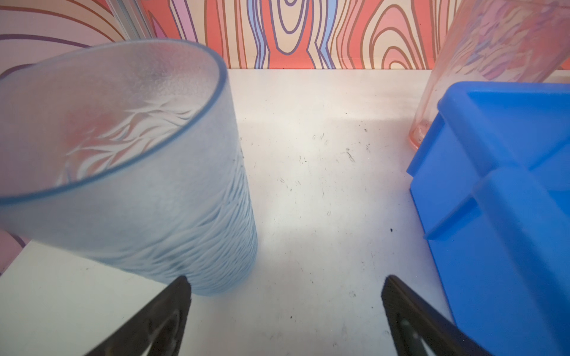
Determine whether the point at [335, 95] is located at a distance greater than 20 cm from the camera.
Yes
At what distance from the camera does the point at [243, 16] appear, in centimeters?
35.4 cm
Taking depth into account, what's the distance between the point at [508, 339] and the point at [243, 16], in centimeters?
46.2 cm
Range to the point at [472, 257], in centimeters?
12.0 cm
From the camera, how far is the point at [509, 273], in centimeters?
9.5 cm
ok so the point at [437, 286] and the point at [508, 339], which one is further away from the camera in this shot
The point at [437, 286]
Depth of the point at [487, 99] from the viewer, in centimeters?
14.0 cm
